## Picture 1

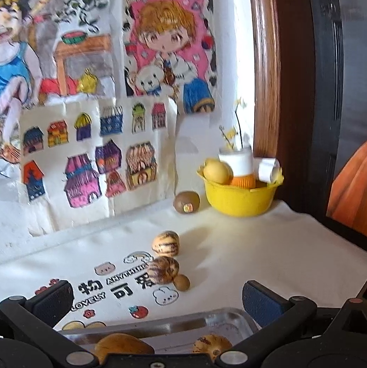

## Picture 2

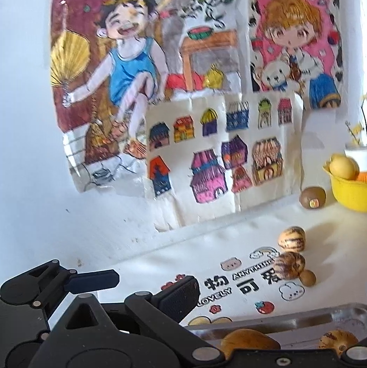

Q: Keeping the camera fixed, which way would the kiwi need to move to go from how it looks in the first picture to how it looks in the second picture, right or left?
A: right
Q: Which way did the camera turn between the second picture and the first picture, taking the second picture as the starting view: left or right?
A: right
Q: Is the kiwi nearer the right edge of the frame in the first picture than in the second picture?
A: no
